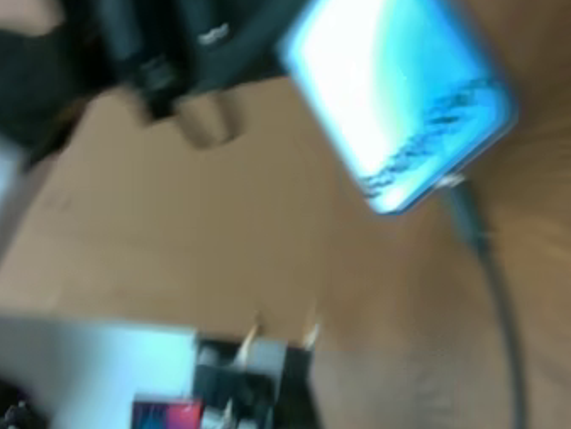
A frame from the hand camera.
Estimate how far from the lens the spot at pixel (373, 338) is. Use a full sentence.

The camera sees the spot at pixel (373, 338) at a depth of 0.587 m.

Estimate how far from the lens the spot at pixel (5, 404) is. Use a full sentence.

The camera sees the spot at pixel (5, 404) at a depth of 0.402 m.

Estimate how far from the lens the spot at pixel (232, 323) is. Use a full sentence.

The camera sees the spot at pixel (232, 323) at a depth of 0.927 m.

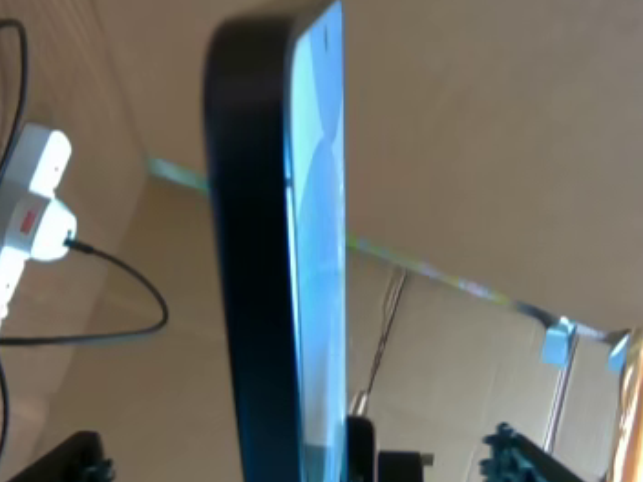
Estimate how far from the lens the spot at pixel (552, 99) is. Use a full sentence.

The camera sees the spot at pixel (552, 99) at a depth of 0.453 m.

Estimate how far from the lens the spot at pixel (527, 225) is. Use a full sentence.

The camera sees the spot at pixel (527, 225) at a depth of 0.680 m.

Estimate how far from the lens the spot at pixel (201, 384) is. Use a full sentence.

The camera sees the spot at pixel (201, 384) at a depth of 0.892 m.

